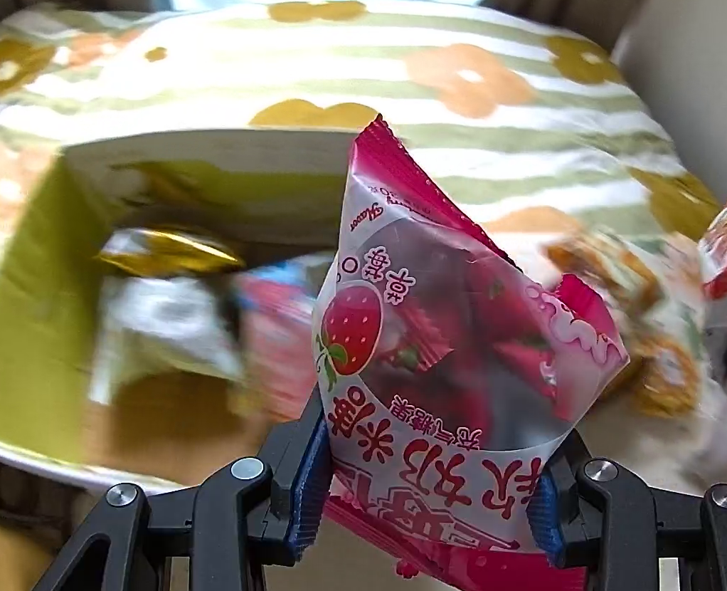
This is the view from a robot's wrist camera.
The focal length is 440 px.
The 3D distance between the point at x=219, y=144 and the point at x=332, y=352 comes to 10.9 inches.
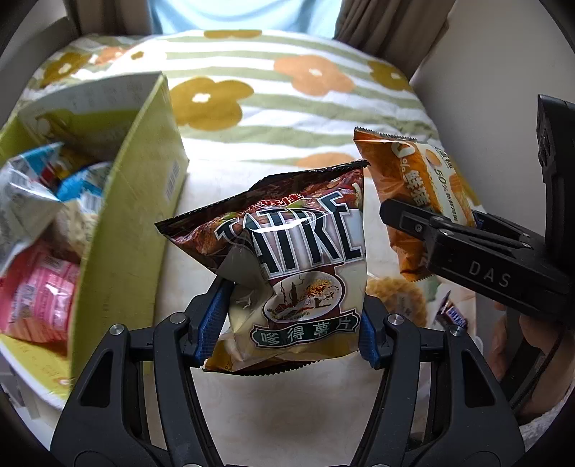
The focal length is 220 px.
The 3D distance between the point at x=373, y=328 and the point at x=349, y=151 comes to 18.6 inches.
